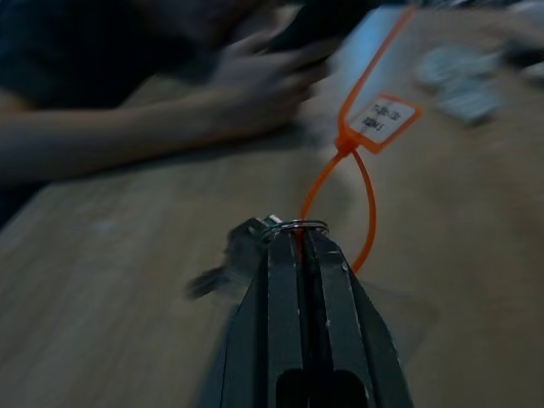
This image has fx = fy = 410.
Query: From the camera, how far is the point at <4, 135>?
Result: 387 millimetres.
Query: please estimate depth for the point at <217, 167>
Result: 409 millimetres.
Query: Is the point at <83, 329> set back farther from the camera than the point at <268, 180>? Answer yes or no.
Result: No.
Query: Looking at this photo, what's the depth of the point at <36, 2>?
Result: 462 millimetres.
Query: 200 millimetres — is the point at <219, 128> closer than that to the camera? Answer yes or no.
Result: No.
